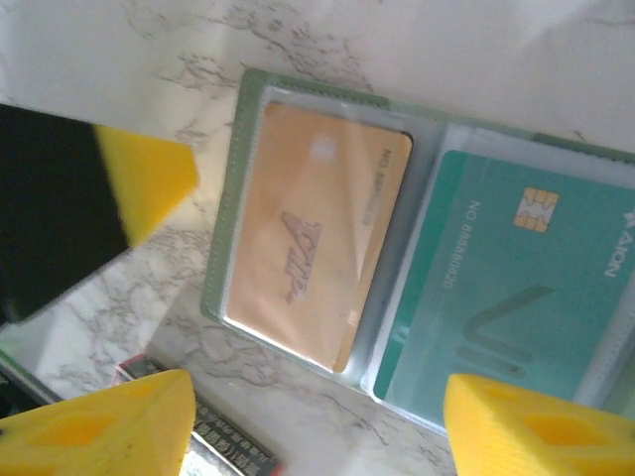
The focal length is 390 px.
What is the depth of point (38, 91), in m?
0.205
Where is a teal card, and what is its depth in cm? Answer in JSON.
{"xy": [523, 260], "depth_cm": 10.8}
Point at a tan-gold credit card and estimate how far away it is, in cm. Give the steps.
Pixel: (324, 182)
Endpoints: (273, 343), (341, 118)
Span in the image = sqrt((341 - 273)^2 + (343 - 118)^2) = 235 px
Real span: about 8.8 cm
Depth = focal length * real span / span in the image = 390 * 8.8 / 235 = 14.6 cm
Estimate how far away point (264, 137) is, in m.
0.144
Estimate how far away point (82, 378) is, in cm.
23.2
